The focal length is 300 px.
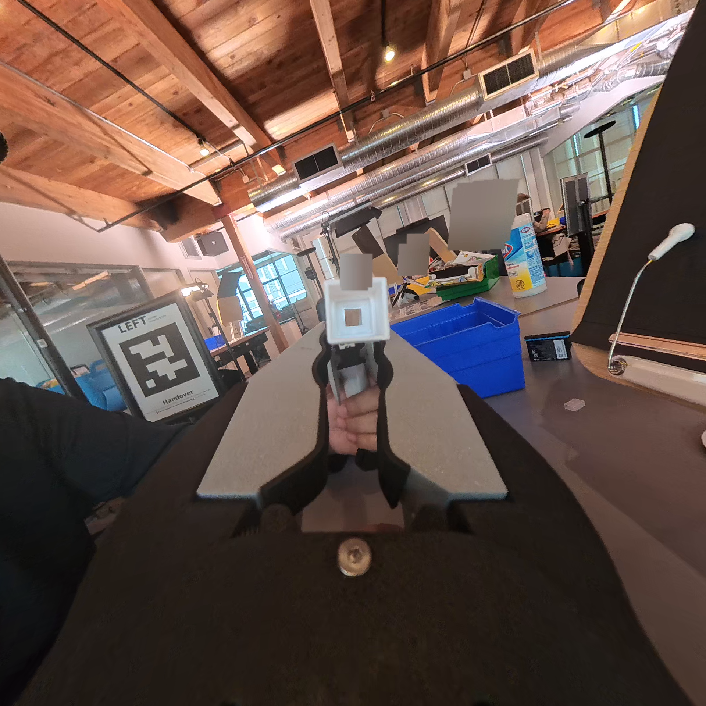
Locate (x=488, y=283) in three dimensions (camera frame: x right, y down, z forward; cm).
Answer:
(51.3, -26.2, 112.0)

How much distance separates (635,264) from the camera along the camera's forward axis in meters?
0.211

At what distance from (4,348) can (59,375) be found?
3.272 metres

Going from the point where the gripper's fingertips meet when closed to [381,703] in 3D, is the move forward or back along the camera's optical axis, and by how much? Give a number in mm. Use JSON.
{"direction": "back", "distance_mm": 116}

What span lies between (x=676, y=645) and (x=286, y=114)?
521.6 cm

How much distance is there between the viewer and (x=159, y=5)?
7.468ft

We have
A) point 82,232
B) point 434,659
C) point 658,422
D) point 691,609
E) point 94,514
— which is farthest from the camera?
point 82,232

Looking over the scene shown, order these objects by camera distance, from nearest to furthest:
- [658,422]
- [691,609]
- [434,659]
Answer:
1. [434,659]
2. [691,609]
3. [658,422]

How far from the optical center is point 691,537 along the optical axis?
0.560ft

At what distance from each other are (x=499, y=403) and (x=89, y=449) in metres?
0.524

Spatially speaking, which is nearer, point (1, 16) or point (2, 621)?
point (2, 621)

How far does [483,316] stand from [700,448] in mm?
326

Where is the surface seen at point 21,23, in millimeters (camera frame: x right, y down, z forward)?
(-2309, -2299, 2065)

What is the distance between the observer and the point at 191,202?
492.7 centimetres

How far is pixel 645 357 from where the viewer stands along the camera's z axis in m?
0.190

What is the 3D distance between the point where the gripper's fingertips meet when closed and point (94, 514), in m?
1.546

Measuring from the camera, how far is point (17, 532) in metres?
0.310

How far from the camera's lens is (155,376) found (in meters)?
0.764

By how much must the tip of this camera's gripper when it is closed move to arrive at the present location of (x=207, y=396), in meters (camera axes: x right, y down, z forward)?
(-0.383, 0.130, 0.630)

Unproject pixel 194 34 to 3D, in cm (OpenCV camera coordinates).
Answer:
(-137.5, -276.8, 257.3)

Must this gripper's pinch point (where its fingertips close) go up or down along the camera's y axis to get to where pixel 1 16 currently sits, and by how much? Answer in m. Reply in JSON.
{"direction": "up", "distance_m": 2.247}

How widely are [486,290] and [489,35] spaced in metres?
5.201

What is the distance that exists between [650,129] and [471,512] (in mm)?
319

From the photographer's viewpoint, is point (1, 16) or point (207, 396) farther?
point (1, 16)

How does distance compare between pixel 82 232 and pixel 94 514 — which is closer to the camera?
pixel 94 514

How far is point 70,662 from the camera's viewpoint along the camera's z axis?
1.63 inches

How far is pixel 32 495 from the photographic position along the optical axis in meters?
0.331
